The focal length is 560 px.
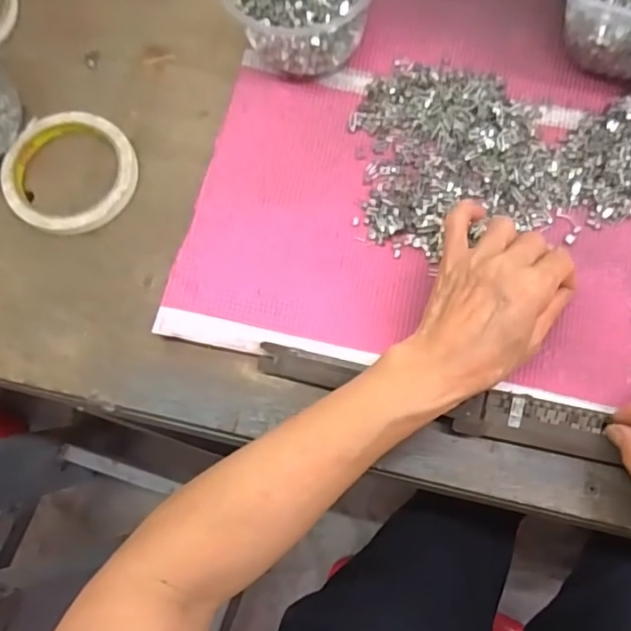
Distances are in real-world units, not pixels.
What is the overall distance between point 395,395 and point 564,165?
229mm

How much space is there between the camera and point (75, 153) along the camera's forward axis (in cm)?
49.3

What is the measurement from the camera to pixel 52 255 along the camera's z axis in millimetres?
473

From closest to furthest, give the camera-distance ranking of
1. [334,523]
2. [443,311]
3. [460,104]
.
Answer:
[443,311], [460,104], [334,523]

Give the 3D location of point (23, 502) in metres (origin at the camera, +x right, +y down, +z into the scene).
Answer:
(-0.458, 0.309, 0.940)

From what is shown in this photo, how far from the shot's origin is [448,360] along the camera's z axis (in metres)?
0.32

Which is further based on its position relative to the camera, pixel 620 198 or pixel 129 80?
pixel 129 80

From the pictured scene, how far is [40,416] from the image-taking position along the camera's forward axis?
1.13 m

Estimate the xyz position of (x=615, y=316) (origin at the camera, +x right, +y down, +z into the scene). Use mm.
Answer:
(214, 1, 373)

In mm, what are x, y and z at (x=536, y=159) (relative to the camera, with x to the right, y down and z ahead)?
(167, -113, 422)

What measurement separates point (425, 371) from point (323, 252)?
14.2cm

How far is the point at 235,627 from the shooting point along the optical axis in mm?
970

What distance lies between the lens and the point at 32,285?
46.5 centimetres

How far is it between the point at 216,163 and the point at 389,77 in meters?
0.15

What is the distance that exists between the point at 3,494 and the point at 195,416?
0.61 m

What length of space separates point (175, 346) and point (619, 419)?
1.033ft

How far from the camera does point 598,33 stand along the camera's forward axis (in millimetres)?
414

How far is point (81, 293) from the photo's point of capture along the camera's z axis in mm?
457

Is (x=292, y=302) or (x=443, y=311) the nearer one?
(x=443, y=311)

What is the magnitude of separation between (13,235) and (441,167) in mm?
326

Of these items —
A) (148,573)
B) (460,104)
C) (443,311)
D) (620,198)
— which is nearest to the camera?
(148,573)

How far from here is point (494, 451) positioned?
366 mm

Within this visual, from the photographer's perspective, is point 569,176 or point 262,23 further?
point 262,23
